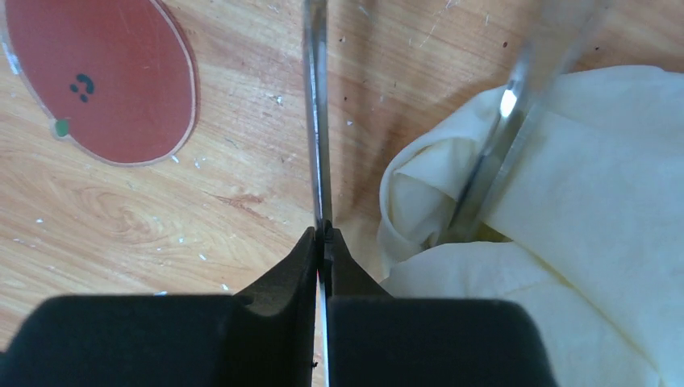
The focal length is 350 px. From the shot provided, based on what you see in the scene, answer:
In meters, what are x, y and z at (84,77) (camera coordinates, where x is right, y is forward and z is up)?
(-0.110, 0.149, 0.049)

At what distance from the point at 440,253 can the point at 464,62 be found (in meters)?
0.069

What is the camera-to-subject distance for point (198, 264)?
18.5cm

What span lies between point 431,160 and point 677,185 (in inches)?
2.56

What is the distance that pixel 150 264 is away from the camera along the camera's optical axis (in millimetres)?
190

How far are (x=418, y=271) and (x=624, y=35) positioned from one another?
103 millimetres

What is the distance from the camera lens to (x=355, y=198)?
15.3cm

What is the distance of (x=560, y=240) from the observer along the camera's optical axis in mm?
98

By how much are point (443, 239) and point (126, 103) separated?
0.147 m

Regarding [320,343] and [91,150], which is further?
[91,150]

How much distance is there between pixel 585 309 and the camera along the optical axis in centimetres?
8.8

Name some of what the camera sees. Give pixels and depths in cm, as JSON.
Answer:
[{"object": "cream cloth", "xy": [581, 243], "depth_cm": 9.4}]

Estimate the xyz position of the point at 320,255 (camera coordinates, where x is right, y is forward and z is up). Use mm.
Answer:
(-6, 118, -22)

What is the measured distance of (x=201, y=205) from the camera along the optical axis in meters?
0.168

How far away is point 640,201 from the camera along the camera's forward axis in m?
0.089

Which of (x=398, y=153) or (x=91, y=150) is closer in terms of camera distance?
(x=398, y=153)

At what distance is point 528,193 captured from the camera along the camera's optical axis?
11.0 centimetres
